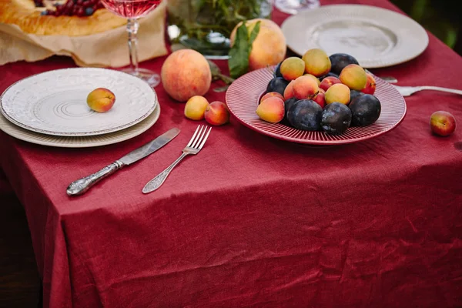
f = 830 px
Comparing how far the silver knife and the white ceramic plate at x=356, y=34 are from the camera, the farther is the white ceramic plate.
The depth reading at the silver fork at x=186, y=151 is 1.15 m.
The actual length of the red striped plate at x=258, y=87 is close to 0.25 m.
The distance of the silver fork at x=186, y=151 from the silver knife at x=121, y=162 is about 0.10 m.
